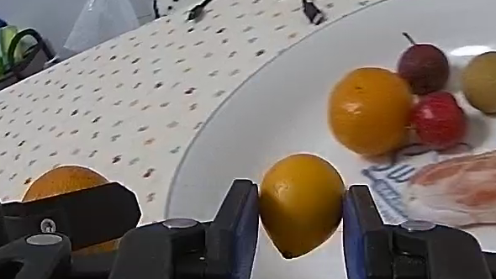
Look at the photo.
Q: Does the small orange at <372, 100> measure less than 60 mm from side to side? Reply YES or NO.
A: YES
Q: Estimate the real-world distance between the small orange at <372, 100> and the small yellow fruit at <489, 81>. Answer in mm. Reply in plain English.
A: Around 49 mm, point to point.
